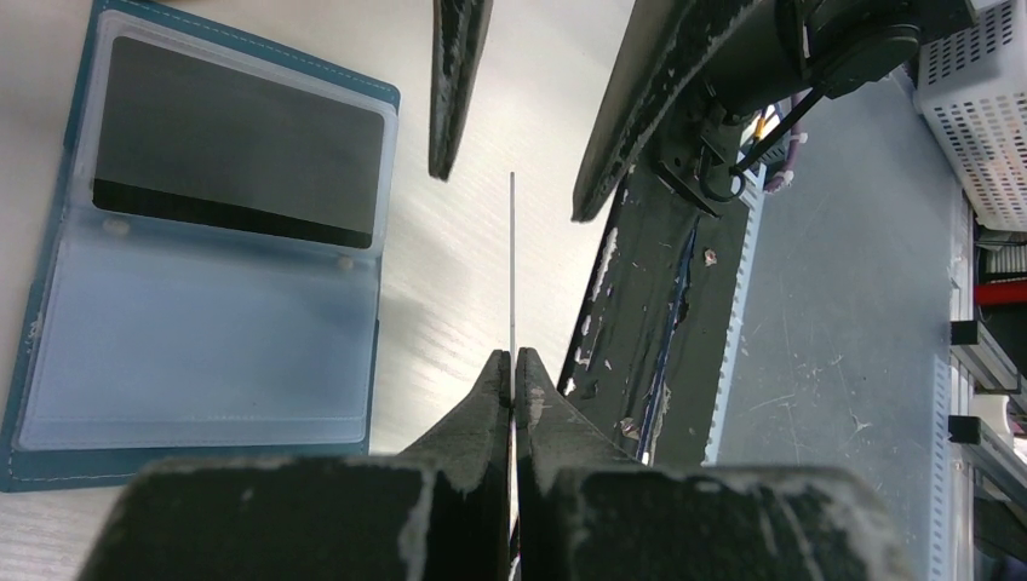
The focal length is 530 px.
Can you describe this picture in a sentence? A dark gripper holds a thin, upright object above a pale surface, with a blue holder with clear pockets on the left and workshop-like equipment on the right.
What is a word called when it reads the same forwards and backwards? It is called a palindrome.
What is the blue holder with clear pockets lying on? A pale tabletop
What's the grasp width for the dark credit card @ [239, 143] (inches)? about 2.2 inches
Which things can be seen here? There is a blue holder with clear pockets and a dark card, a black gripper with a thin object, another pair of dark jaws, a pale tabletop, and a white basket with holes.
